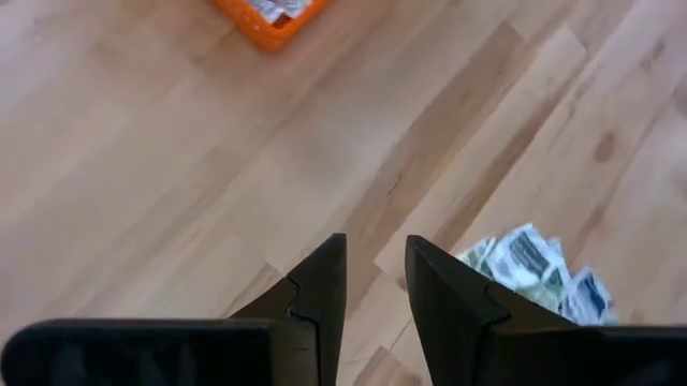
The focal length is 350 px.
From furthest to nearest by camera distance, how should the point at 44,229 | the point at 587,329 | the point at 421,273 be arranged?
the point at 44,229 → the point at 421,273 → the point at 587,329

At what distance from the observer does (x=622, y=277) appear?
0.313 metres

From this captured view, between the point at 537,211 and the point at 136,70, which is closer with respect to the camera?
the point at 136,70

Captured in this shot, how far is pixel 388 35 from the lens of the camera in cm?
26.2

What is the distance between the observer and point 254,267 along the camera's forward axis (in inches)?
8.87

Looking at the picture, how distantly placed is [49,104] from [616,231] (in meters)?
0.443

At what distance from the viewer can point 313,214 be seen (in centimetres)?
23.8

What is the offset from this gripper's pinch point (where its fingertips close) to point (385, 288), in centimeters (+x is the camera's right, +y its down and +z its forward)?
(1.9, 4.8, 14.0)

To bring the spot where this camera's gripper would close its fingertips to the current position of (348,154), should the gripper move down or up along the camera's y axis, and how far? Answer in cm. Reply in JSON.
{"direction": "up", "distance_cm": 4.8}

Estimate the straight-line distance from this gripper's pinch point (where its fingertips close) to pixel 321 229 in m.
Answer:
0.132

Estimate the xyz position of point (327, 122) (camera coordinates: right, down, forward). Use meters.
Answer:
(-0.012, -0.052, 0.245)

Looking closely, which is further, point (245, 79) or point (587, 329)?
point (245, 79)

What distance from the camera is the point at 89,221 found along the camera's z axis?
0.200 m

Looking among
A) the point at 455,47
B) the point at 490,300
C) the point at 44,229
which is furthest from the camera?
the point at 455,47

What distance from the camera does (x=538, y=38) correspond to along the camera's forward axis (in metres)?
0.303

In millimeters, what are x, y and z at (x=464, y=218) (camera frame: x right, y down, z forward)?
(93, 17, 271)

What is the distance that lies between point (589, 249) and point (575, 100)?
0.134 meters

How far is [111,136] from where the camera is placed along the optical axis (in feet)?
0.676

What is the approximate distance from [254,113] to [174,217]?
0.084 meters

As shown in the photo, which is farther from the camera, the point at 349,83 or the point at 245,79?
the point at 349,83

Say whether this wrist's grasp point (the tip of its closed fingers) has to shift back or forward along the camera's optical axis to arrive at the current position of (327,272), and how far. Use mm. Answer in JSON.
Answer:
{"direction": "back", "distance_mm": 31}

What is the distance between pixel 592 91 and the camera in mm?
317

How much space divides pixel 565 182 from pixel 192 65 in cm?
30.9

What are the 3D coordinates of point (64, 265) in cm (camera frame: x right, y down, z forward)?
(-16.0, 4.0, 19.6)

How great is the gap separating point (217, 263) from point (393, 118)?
15.9 cm

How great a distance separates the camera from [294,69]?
0.240 meters

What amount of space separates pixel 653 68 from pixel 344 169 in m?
0.339
